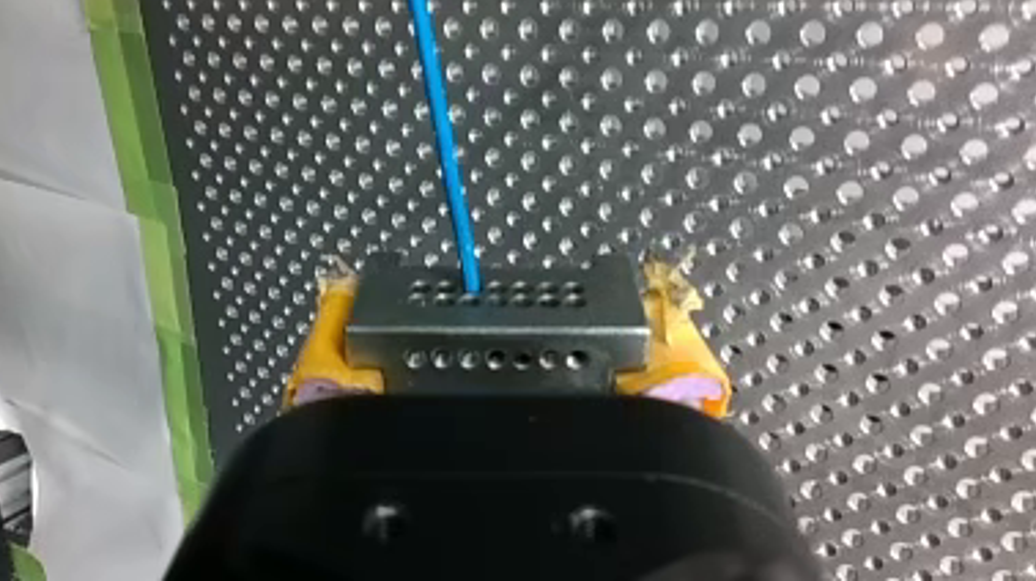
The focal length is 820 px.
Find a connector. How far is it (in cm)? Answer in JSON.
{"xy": [494, 349], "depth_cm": 11.8}
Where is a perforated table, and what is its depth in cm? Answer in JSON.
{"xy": [807, 130], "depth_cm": 32.6}
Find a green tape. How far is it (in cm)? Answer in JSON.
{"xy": [141, 130], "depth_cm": 52.2}
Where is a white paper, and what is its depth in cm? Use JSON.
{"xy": [12, 264], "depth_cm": 65.8}
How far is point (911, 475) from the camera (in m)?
0.353
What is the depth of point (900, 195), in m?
0.318
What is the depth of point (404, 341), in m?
0.118
